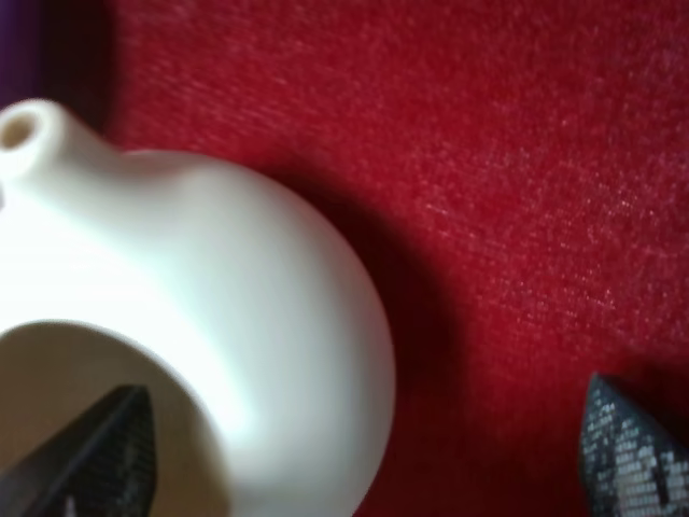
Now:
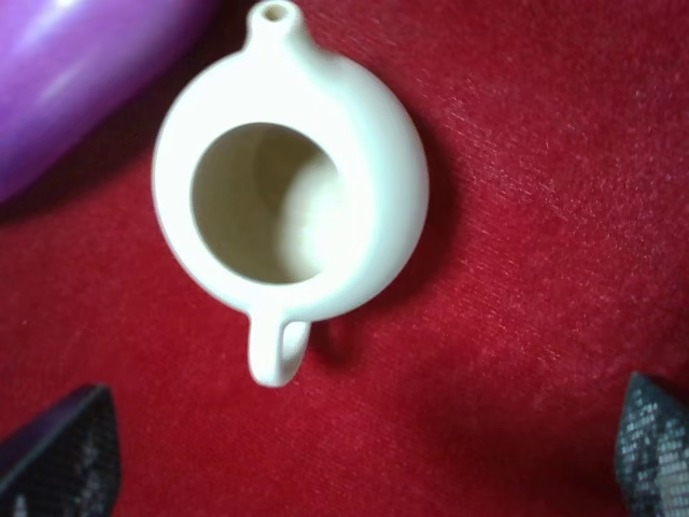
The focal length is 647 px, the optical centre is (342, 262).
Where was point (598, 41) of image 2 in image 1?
[654, 58]
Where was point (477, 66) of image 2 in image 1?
[453, 128]
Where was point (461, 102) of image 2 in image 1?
[437, 187]
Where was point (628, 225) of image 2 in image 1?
out of view
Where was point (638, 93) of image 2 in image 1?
out of view
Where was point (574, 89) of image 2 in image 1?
[624, 143]
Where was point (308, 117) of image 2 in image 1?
[114, 309]
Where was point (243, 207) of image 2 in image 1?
hidden
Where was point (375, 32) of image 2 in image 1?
[283, 99]
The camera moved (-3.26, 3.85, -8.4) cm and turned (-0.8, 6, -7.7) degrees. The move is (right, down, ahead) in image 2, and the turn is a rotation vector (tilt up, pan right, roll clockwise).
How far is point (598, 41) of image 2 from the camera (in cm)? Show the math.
Match in image 1: (654, 58)
Lens distortion: small
Without the rotation = (654, 58) rotated by (0.8, -6, 7.7) degrees = (599, 95)
Parallax in y = 95 - 41 = 54 px
Pixels from centre = 95 - 262 = -167 px
Depth = (focal length × move down - pixels from centre × move ahead) / parallax = (647 × 3.85 - (-167) × (-8.4)) / 54 = (2490.95 - 1402.8) / 54 = 1088.15 / 54 = 20.2 cm
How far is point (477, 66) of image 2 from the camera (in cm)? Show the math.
Match in image 1: (453, 128)
Lens distortion: small
Without the rotation = (453, 128) rotated by (0.8, -6, 7.7) degrees = (402, 132)
Parallax in x = 402 - 477 = -75 px
Pixels from centre = 402 - 342 = 60 px
Depth = (focal length × move right - pixels from centre × move ahead) / parallax = (647 × (-3.26) - 60 × (-8.4)) / (-75) = (-2109.22 - (-504)) / (-75) = -1605.22 / (-75) = 21.4 cm
